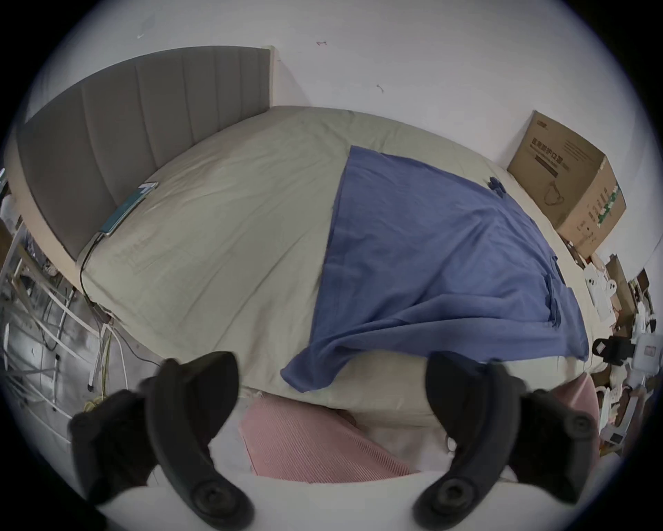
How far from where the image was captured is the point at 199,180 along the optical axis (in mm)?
305

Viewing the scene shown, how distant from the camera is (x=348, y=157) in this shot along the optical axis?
39.6 cm

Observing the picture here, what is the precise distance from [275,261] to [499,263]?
346mm

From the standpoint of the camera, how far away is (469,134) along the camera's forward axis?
75.6 centimetres

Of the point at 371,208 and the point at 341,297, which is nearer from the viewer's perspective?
the point at 341,297

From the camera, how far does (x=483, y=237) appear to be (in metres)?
0.282

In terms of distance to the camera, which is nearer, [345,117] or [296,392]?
[296,392]

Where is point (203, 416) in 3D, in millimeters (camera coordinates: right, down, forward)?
(-46, 54, 47)

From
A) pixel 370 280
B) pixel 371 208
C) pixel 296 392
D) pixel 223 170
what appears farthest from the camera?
pixel 223 170

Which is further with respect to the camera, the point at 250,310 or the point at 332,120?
the point at 332,120

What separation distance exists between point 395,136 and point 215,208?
645mm

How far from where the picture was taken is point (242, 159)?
362 mm

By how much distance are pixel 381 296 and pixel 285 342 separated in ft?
0.336

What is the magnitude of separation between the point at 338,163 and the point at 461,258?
29.8 cm

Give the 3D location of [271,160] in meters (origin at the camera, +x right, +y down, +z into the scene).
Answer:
(-0.126, -0.220, 0.360)

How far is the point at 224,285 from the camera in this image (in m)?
0.185

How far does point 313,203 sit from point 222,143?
0.411 m

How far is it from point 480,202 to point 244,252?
491 mm

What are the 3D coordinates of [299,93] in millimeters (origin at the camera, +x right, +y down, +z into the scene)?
(-172, -926, 779)

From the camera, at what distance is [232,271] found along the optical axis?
196mm

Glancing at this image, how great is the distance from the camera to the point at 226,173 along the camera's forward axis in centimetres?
32.3

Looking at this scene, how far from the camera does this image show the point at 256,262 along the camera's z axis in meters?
0.206

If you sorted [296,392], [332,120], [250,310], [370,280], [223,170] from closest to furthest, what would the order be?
1. [296,392]
2. [250,310]
3. [370,280]
4. [223,170]
5. [332,120]
